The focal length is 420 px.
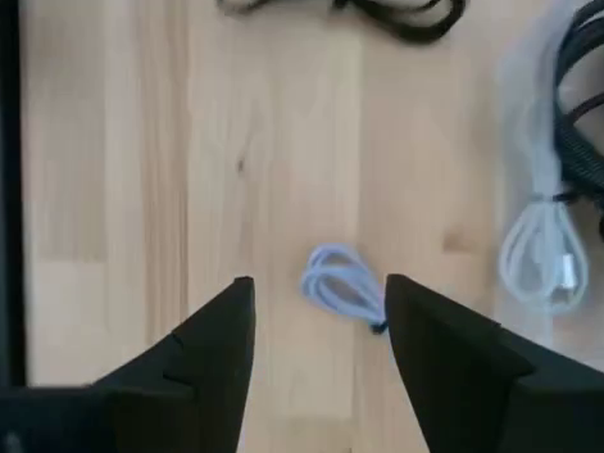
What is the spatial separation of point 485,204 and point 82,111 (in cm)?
22.2

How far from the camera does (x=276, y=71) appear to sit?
0.719 feet

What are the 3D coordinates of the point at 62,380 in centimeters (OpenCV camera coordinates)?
(-13.6, 8.7, 22.8)

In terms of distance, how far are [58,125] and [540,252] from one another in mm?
261

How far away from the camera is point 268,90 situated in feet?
0.721

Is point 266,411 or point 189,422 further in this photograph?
point 266,411

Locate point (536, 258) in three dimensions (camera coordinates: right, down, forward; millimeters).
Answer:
(118, 16, 214)

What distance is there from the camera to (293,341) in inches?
9.03

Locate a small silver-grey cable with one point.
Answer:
[344, 285]

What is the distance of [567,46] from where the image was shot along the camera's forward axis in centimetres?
20.3

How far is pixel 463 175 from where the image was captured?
0.225m

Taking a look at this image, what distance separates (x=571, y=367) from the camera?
66 mm

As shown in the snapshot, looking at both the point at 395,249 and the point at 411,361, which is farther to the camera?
the point at 395,249

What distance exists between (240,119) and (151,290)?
105 millimetres

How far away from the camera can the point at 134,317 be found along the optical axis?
22.7 centimetres

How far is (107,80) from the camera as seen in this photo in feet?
0.715

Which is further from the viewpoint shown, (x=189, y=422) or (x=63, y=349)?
(x=63, y=349)

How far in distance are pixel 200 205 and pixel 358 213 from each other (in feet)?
0.279
